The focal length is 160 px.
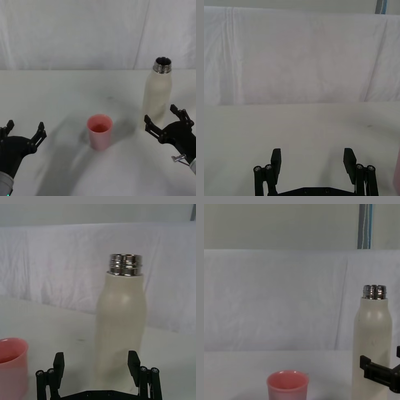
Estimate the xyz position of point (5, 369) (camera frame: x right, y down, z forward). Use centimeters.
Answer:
(-12.7, 9.2, 21.1)

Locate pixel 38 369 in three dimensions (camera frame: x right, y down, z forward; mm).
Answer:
(-120, 136, 314)

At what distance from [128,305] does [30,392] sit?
22.5 cm

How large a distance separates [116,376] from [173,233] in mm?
437

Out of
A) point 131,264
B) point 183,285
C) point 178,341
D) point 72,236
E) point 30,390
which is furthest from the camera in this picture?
point 72,236

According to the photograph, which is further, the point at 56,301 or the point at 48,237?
the point at 56,301

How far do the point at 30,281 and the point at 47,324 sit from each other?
0.325 metres

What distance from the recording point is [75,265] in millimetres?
620

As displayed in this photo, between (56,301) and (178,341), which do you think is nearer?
(178,341)

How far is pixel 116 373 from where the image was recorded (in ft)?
0.706

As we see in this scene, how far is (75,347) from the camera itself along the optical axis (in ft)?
1.292

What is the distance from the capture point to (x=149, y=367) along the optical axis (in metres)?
0.341

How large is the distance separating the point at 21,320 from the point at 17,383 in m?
0.318

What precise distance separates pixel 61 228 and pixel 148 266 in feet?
1.152

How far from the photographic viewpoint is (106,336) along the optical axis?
0.206 meters

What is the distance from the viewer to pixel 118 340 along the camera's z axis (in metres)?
0.201

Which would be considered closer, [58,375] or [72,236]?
[58,375]

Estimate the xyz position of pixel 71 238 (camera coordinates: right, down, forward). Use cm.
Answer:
(-9.8, -23.7, 59.5)

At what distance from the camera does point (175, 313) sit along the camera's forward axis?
53.1 centimetres

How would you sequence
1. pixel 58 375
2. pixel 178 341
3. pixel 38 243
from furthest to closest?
1. pixel 38 243
2. pixel 178 341
3. pixel 58 375

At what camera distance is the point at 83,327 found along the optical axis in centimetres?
49.1

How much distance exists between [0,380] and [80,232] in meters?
0.515

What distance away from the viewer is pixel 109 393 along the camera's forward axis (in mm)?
129
